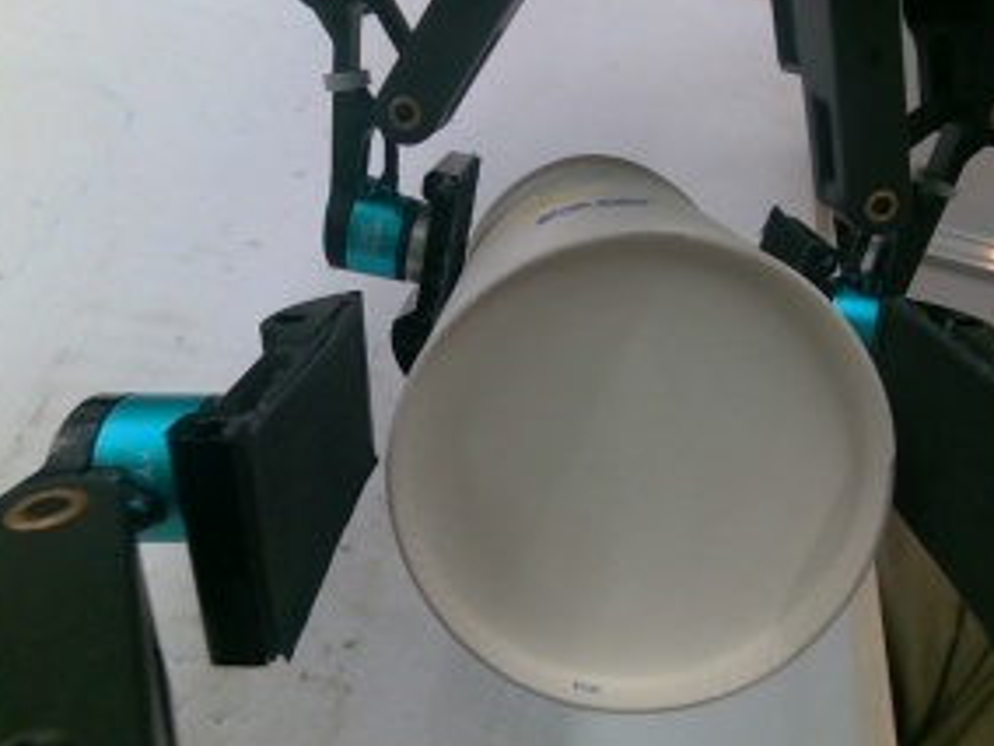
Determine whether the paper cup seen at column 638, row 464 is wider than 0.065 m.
No
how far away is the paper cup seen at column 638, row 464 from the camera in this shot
7.7 cm
